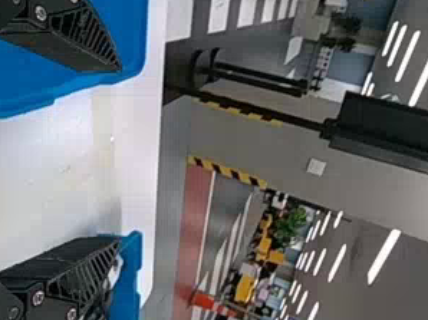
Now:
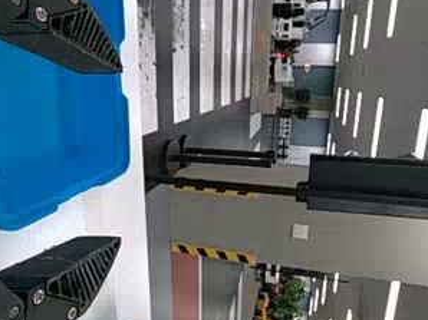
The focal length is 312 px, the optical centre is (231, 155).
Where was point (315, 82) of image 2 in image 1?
[370, 11]
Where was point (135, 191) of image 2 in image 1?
[152, 99]
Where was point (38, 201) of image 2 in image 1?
[32, 90]
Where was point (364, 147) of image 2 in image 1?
[404, 93]
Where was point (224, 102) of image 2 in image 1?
[265, 18]
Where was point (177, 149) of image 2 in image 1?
[207, 62]
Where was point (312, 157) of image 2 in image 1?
[347, 94]
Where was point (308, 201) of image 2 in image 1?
[331, 139]
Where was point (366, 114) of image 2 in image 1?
[418, 57]
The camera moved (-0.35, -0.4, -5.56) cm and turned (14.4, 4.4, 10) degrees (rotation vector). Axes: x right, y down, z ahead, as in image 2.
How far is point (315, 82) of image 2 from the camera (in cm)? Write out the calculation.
In image 1: (370, 11)
Lens distortion: small
Without the rotation = (370, 11) rotated by (-14.4, -4.4, -10) degrees = (315, 83)
Shift in y = 83 - 82 = 1 px, too small to triangulate
Estimated depth: about 1181.5 cm
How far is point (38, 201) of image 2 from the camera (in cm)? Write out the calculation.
In image 1: (32, 90)
Lens distortion: small
Without the rotation = (32, 90) rotated by (-14.4, -4.4, -10) degrees = (-4, 207)
Shift in x = -4 - 38 = -42 px
Pixels from centre = -4 - 231 = -235 px
Depth = (focal length * move right - pixels from centre * move ahead) / shift = (312 * (-0.35) - (-235) * (-5.56)) / (-42) = (-109.2 - 1306.6) / (-42) = -1415.8 / (-42) = 33.7 cm
